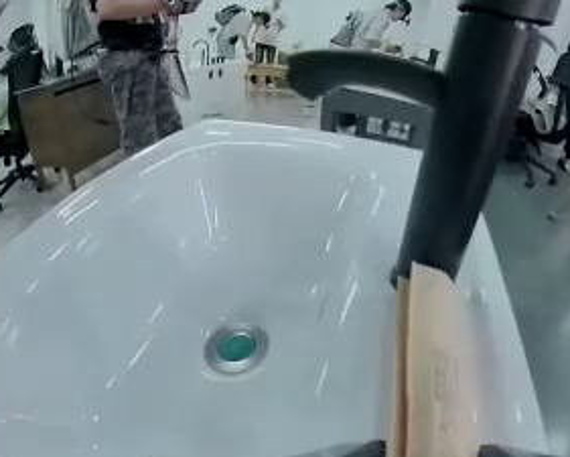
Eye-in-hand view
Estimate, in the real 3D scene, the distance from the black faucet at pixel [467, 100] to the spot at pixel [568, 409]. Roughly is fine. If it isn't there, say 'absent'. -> 36 inches
